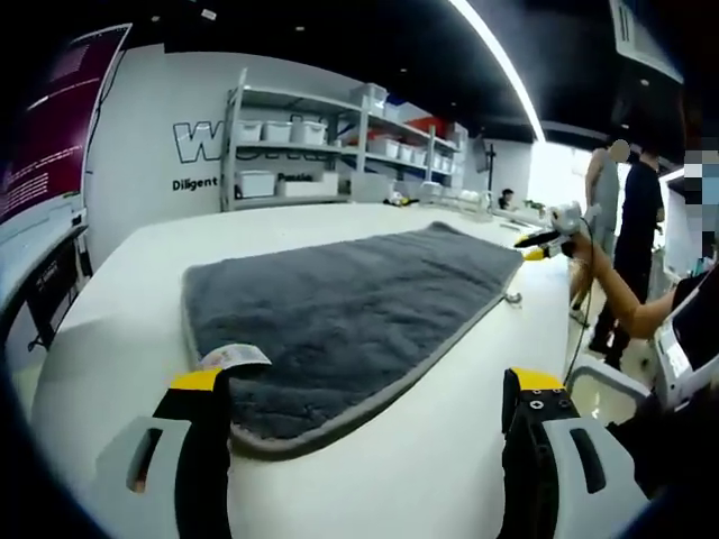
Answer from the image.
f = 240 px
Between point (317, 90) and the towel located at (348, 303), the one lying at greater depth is point (317, 90).
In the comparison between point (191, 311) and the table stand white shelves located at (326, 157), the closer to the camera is point (191, 311).
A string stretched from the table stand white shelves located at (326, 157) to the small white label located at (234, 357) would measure 329.1 cm.
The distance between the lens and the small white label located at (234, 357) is 14.7 cm.
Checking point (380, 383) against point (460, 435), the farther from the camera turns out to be point (380, 383).
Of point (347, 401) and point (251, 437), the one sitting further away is point (347, 401).
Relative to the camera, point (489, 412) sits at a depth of 13.1 cm.
